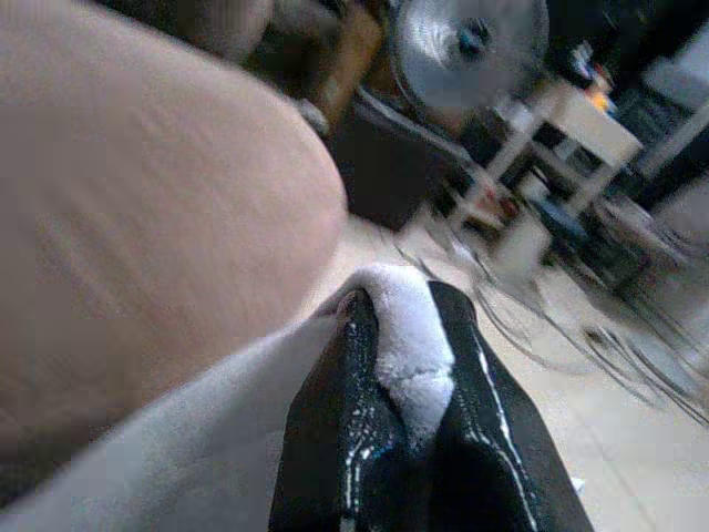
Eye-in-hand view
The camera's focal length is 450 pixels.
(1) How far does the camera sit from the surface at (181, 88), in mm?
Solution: The camera is 387 millimetres from the surface at (181, 88).
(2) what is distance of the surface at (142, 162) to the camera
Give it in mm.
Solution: Its depth is about 287 millimetres.
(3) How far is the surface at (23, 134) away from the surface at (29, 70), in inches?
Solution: The distance is about 3.0 inches.
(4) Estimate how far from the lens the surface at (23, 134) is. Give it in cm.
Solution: It's 24.9 centimetres away.
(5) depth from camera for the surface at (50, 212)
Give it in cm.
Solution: 22.9 centimetres.
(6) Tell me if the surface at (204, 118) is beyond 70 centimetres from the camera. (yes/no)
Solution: no
